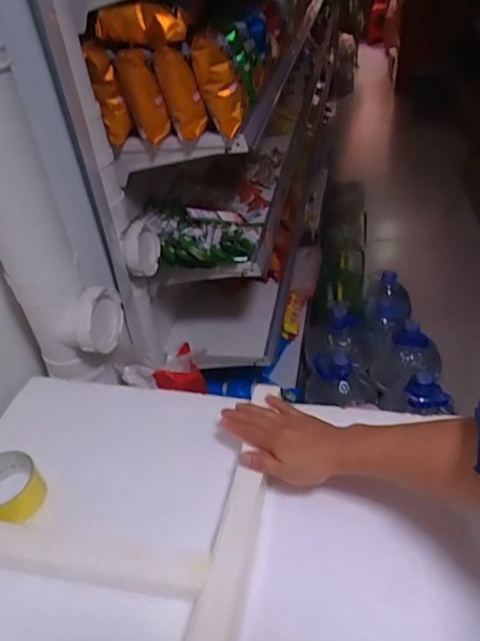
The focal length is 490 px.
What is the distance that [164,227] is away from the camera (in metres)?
1.277

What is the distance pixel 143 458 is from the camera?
674 mm

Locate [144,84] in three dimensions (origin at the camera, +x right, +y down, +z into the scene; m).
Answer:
(-0.186, -0.459, 0.959)

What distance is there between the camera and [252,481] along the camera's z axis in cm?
58.9

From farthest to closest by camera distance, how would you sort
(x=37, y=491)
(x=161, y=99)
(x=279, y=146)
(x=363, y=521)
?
(x=279, y=146) → (x=161, y=99) → (x=37, y=491) → (x=363, y=521)

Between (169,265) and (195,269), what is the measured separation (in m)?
0.065

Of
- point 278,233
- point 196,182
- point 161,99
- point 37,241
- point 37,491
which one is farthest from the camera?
point 278,233

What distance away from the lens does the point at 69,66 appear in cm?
79.4

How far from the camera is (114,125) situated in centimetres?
102.4

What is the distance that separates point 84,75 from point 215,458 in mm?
701

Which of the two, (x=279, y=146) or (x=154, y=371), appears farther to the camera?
(x=279, y=146)

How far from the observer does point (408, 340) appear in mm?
1572

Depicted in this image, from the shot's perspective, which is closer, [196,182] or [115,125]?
[115,125]

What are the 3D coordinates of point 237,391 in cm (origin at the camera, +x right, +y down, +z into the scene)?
(-0.9, 22.7, 157.5)

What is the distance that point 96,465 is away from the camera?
668 mm

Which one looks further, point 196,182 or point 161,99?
point 196,182

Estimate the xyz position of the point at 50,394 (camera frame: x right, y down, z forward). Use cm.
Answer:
(-30.5, 11.9, 79.3)

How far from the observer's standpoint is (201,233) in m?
1.235

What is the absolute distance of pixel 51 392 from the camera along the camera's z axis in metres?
0.797

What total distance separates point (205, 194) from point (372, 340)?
862 millimetres

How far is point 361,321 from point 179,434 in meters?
1.319

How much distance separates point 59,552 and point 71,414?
0.243m

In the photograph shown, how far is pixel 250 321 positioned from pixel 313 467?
1090mm
